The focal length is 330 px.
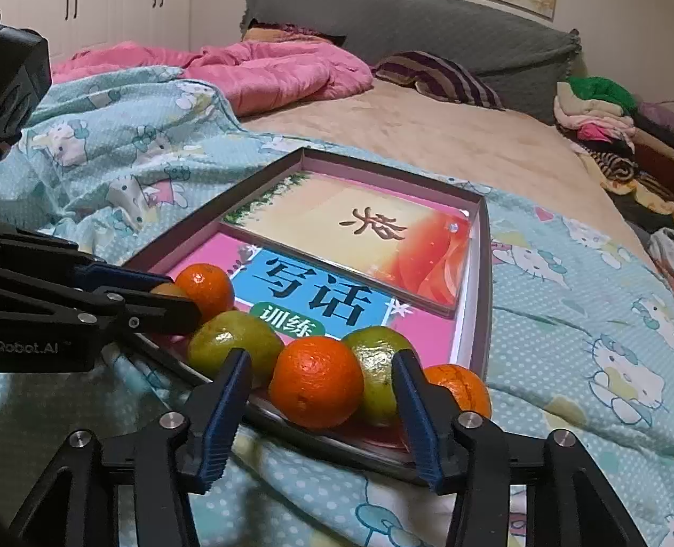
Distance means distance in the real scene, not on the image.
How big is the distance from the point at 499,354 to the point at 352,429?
0.116m

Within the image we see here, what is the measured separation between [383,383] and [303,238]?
15.4cm

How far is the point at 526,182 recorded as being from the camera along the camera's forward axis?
1.671ft

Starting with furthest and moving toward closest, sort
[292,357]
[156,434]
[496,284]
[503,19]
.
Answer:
[503,19]
[496,284]
[292,357]
[156,434]

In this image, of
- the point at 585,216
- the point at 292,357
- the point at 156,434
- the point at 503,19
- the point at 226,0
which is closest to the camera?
the point at 156,434

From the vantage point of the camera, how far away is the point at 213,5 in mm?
1884

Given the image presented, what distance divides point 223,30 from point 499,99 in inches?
84.35

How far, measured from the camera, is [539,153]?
2.383ft

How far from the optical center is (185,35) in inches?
81.94

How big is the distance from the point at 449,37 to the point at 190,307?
79.53 inches

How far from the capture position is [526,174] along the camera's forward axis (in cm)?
54.7

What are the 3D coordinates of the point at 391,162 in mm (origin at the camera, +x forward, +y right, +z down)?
(451, 80, -159)

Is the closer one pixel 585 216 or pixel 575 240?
pixel 575 240

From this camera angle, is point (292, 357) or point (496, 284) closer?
point (292, 357)

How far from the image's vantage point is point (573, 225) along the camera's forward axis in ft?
1.215

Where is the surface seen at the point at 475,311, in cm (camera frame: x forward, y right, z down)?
(21.5, 9.7, 2.7)

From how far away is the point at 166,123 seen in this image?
40.8cm

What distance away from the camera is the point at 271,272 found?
243 mm

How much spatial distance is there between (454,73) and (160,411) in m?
1.540

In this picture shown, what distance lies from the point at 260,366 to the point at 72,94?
521mm

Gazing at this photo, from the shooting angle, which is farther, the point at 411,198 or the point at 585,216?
the point at 585,216

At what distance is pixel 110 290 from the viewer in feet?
0.374

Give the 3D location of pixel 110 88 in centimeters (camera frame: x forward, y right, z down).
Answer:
(37.7, -36.5, -30.2)
